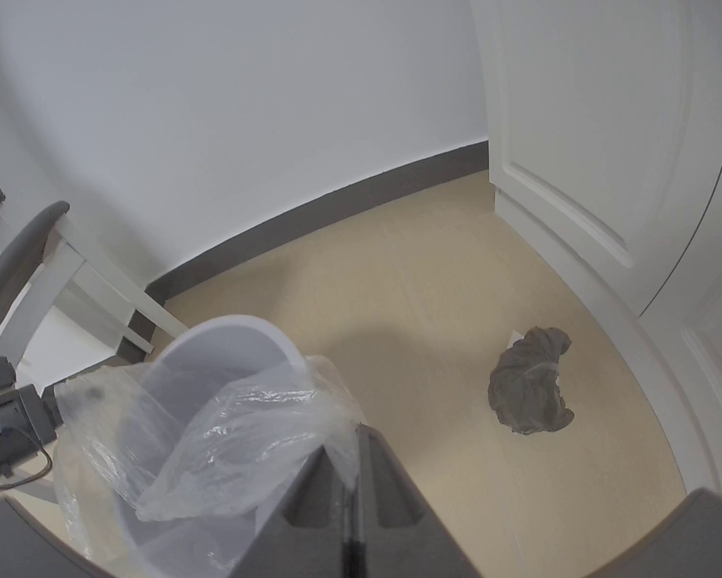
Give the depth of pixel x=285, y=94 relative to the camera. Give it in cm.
~47.0 cm.
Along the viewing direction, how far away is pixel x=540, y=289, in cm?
~40.0 cm.
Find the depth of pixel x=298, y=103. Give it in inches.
~19.4 in.
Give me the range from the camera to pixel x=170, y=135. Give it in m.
~0.453 m.
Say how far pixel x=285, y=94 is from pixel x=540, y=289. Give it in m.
~0.656 m.
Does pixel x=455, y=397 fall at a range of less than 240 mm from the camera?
No.
